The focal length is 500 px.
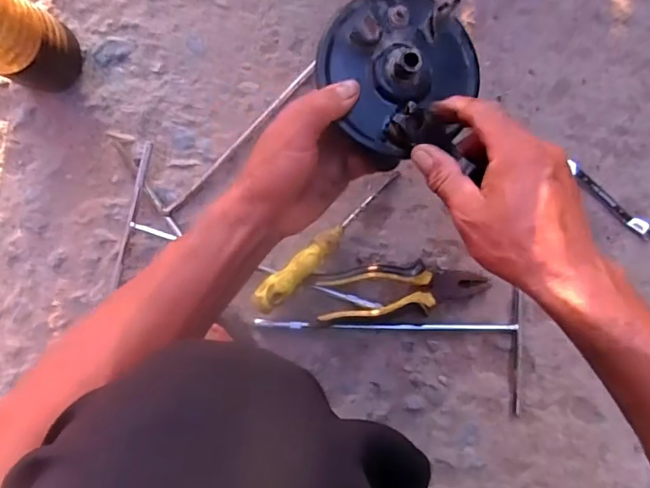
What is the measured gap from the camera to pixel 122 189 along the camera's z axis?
0.55m

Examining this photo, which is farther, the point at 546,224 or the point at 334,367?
the point at 334,367

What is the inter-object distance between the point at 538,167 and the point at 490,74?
27.3 centimetres

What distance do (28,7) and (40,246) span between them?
0.25m

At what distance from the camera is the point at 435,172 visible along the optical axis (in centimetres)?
34.0

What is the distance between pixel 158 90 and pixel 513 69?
38.3 centimetres

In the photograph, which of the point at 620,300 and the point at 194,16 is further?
the point at 194,16

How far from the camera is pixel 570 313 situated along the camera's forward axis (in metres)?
0.29

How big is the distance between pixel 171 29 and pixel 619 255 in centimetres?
54.3

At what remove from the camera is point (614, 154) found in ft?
1.75

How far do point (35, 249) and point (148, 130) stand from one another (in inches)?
7.21

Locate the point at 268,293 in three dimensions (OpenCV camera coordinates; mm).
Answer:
(-57, 50, 506)

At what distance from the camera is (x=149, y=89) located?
53.5 centimetres

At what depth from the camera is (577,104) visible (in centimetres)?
53.0

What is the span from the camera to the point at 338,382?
569mm

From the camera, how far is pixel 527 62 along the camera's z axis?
53.4cm

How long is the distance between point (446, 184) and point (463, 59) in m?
0.12

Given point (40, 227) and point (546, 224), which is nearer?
point (546, 224)

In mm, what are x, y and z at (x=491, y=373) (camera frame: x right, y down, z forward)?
(186, 145, 556)

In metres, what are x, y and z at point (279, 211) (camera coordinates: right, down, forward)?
(-0.035, -0.025, 0.383)

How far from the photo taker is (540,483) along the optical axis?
547mm

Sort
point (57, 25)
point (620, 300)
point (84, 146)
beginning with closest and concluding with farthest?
point (620, 300)
point (57, 25)
point (84, 146)

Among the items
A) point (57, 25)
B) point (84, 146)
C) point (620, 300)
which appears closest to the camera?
point (620, 300)
